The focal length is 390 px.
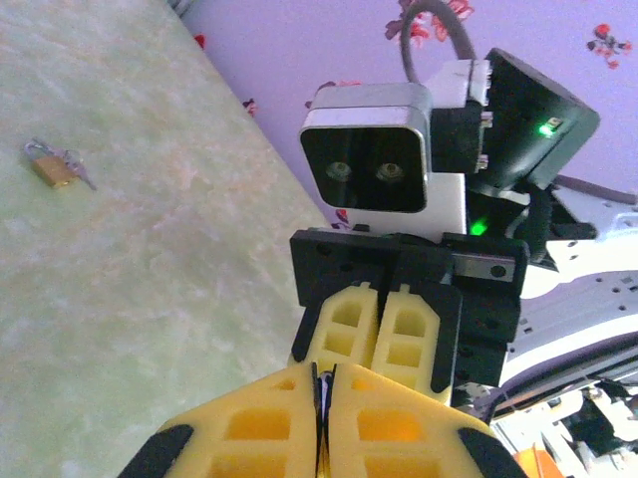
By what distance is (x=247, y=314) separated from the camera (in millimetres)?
425

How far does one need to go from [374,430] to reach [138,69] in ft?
1.956

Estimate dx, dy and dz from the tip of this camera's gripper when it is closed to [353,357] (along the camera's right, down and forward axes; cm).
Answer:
(1.1, 1.0, 3.7)

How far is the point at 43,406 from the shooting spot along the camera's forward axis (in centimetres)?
23.4

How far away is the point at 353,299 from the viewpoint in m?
0.146

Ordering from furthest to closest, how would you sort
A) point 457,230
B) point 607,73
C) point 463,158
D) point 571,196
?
point 607,73 > point 571,196 > point 457,230 > point 463,158

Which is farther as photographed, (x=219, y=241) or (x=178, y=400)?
(x=219, y=241)

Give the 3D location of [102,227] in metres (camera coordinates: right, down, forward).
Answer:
(-0.191, -0.010, 0.342)

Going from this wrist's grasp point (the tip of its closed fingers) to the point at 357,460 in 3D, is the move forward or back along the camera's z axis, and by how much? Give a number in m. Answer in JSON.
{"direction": "back", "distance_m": 0.041}

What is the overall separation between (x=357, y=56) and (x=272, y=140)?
23.3cm

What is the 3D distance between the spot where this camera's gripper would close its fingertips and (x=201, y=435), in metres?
0.040

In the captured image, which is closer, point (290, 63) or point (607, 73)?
point (607, 73)

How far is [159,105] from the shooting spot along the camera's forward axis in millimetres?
525

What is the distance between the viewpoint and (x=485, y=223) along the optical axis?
0.246m

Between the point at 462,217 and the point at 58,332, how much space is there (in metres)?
0.268

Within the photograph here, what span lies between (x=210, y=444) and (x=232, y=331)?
1.142 ft

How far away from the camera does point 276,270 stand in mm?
520

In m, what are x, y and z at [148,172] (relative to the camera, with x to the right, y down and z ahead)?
(-0.189, -0.073, 0.430)

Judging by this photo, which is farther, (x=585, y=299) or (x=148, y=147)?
(x=148, y=147)

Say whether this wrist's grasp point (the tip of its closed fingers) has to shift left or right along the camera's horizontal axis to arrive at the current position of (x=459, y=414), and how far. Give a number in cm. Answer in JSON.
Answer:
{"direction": "right", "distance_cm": 2.3}

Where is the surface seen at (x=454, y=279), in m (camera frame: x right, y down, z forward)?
(0.059, 0.018, 0.171)

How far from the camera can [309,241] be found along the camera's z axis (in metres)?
0.172

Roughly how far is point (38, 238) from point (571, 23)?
0.767 metres

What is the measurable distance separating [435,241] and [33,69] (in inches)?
16.97

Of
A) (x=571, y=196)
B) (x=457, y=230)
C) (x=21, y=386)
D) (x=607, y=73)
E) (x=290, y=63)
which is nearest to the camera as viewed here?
(x=457, y=230)

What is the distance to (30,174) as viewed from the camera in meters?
0.317

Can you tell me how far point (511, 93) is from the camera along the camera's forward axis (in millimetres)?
186
